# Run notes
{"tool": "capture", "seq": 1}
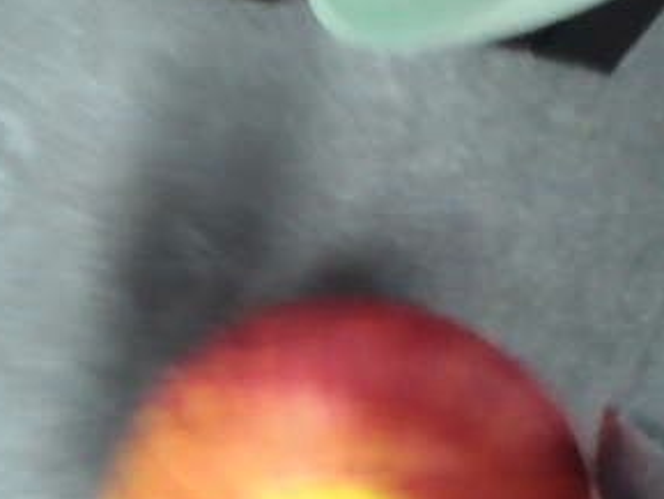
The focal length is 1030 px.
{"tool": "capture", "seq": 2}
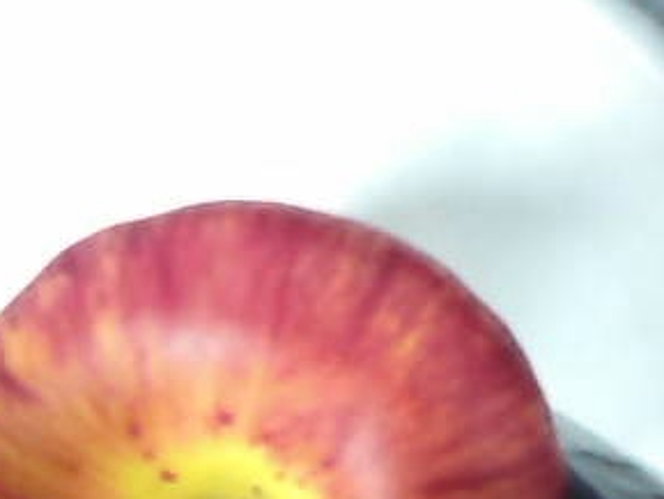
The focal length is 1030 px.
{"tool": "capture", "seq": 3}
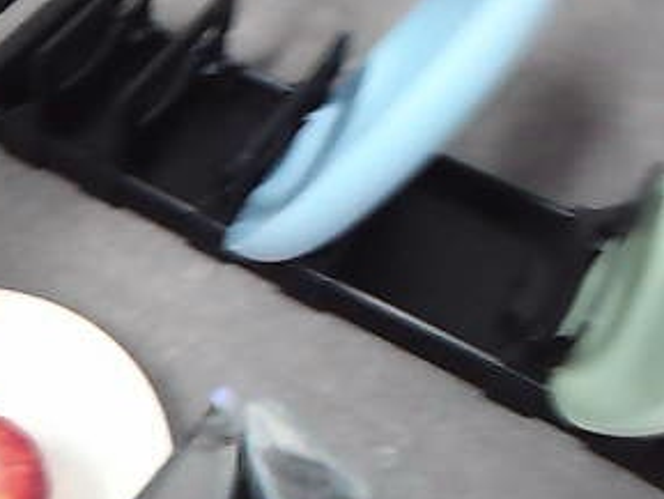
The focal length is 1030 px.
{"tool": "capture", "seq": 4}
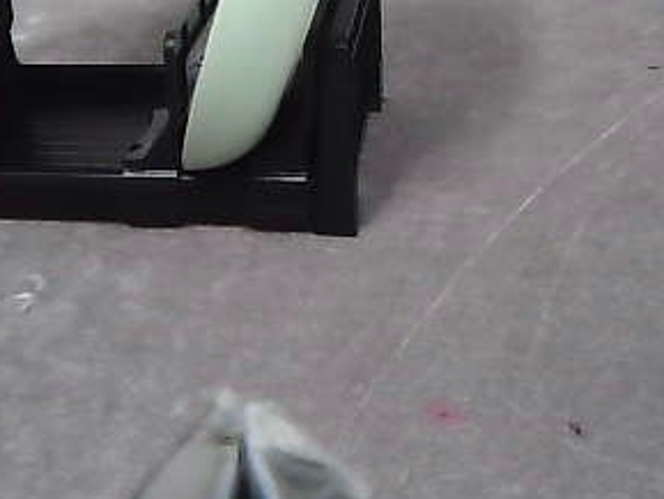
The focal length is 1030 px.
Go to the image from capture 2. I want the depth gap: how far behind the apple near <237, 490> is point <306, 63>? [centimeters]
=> About 9.4 centimetres.
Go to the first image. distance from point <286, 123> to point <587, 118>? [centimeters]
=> Roughly 6.0 centimetres.
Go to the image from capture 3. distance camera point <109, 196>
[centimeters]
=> That's 52.7 centimetres.
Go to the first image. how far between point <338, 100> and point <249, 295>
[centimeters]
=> The distance is about 4.4 centimetres.
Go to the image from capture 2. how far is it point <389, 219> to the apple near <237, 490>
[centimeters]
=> approx 10.1 centimetres
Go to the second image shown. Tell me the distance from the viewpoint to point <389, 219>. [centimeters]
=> 18.7 centimetres from the camera.
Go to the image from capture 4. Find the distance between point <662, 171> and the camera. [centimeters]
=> 42.1 centimetres.
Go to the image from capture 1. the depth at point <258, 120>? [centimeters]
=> Approximately 20.9 centimetres.
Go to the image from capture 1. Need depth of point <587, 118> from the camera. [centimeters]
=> The depth is 21.2 centimetres.
